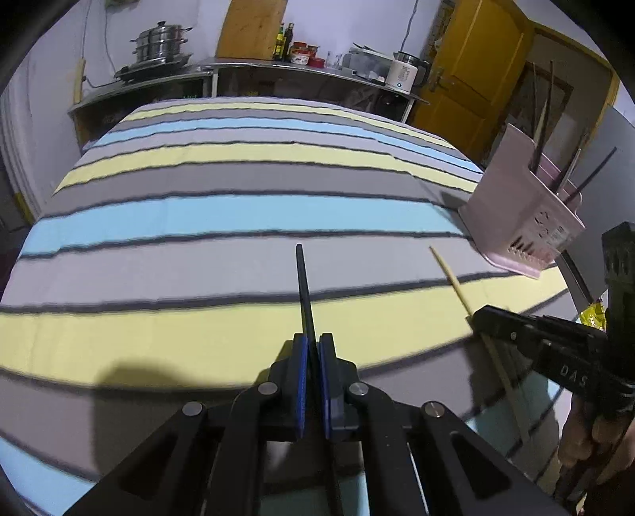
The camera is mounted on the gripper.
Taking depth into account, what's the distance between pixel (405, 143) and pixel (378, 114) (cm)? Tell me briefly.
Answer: roughly 130.6 centimetres
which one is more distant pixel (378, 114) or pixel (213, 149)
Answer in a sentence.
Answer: Pixel (378, 114) sits farther back.
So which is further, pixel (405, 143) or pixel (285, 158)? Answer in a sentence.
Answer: The more distant is pixel (405, 143).
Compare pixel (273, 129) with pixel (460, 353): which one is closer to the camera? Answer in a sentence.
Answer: Pixel (460, 353) is closer.
